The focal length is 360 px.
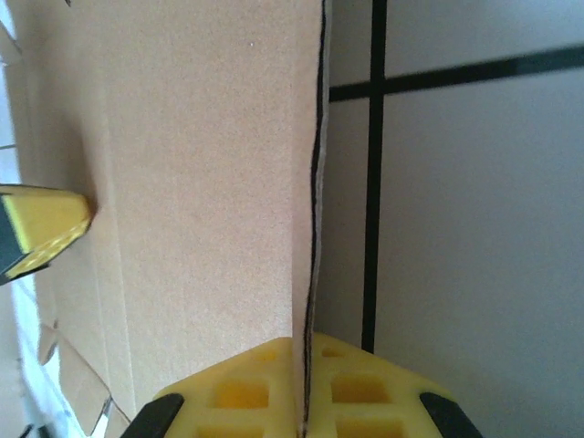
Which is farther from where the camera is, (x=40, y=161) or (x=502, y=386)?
(x=40, y=161)

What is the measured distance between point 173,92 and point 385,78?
0.319 ft

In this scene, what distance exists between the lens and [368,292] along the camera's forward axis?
0.096m

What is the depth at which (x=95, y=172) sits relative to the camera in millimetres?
225

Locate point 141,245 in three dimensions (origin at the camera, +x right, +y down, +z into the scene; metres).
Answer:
(-0.079, 0.012, 0.188)

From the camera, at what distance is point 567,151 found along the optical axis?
6.2 centimetres

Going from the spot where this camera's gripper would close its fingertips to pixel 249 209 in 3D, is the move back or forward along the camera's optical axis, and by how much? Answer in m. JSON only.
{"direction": "forward", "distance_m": 0.029}

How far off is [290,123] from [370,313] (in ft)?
0.190

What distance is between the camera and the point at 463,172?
0.075 m

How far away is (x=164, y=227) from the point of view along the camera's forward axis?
0.550 feet

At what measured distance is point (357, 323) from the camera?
100mm

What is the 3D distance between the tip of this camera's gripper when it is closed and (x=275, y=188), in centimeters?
4.9

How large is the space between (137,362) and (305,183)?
0.572 ft

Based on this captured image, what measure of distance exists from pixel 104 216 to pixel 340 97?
18.4cm

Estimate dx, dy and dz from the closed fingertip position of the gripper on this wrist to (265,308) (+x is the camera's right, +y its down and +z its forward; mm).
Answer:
(-11, -5, 29)

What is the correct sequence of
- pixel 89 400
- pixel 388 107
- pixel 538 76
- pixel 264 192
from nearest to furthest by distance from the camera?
pixel 538 76, pixel 388 107, pixel 264 192, pixel 89 400

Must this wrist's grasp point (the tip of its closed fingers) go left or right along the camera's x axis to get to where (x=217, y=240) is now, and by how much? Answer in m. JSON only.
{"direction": "left", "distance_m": 0.030}

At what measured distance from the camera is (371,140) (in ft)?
0.293

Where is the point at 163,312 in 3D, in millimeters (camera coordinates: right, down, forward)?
(-64, 45, 179)

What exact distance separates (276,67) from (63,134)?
22.7 centimetres

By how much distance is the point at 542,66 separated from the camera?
63mm

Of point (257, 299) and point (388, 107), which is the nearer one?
point (388, 107)

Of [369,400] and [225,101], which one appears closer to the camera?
[369,400]

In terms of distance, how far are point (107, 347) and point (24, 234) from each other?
0.096 metres

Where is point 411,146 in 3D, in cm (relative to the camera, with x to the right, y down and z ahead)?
(2.8, -1.7, 8.2)

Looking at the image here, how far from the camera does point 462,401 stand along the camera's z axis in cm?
8.1

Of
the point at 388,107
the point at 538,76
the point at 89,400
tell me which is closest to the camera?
the point at 538,76
